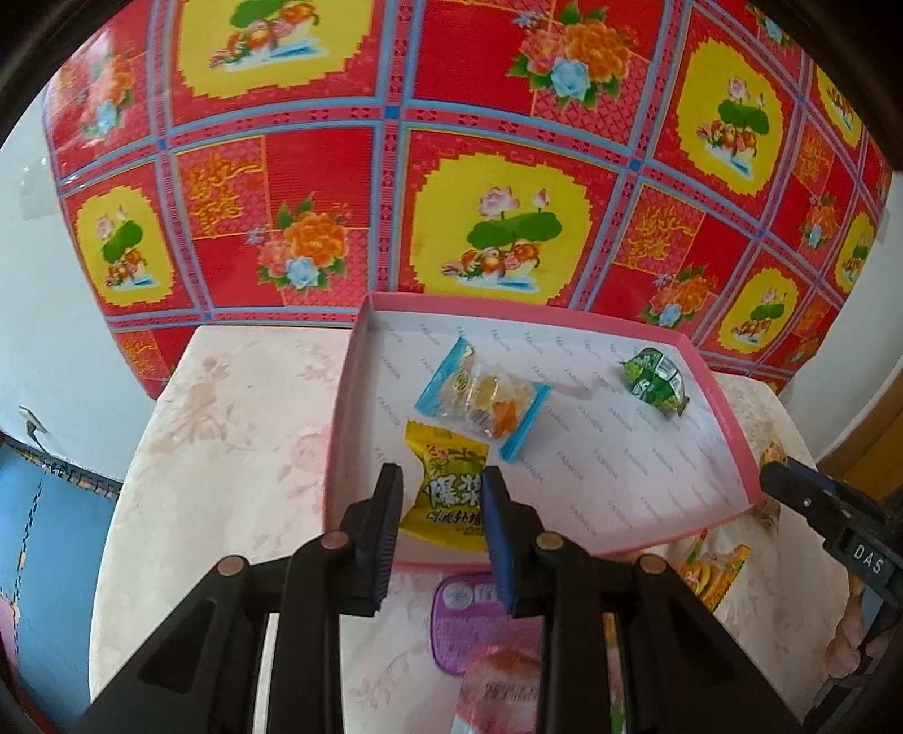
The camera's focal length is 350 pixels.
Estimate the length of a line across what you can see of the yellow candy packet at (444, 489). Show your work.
Physical size ≈ 4.3 cm
Opposite edges: (442, 548), (448, 430)
Size in pixels = √((448 − 442)² + (548 − 430)²) = 118 px
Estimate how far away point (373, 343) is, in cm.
23.4
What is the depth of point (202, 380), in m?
0.20
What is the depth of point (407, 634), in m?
0.12
